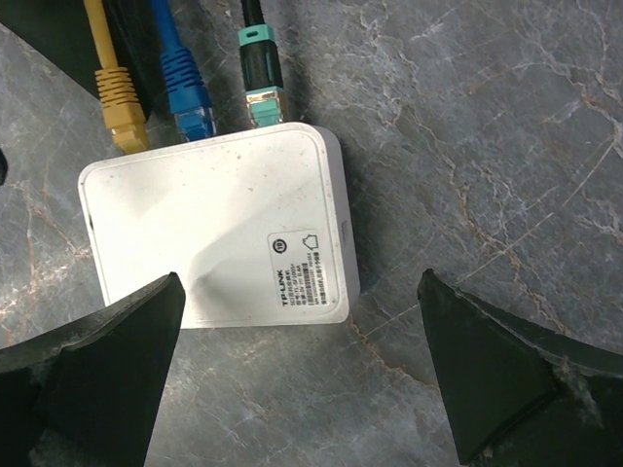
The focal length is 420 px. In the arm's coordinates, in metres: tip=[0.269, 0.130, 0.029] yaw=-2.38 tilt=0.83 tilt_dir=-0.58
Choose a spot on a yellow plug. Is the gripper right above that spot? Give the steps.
Yellow plug: at (125, 119)
Where the gripper would land: (300, 282)
Offset right in the picture ≈ -0.070 m
Offset up in the picture ≈ 0.060 m
Picture right, in the arm's axes = (cos(yaw), sin(yaw)) = (cos(-2.38), sin(-2.38)) = (-0.724, -0.690)
Picture up, in the arm's axes = (-sin(yaw), cos(yaw)) = (0.690, -0.724)
Move = offset right · picture right + offset up · picture up = -0.070 · (-0.724, -0.690) + 0.060 · (0.690, -0.724) = (0.092, 0.005) m
Target = tip + move = (0.269, 0.130) + (0.092, 0.005) = (0.361, 0.135) m
Length of the move = √(0.092² + 0.005²) = 0.092 m
Lined up (within 0.02 m)? 0.092 ≥ 0.02, so no
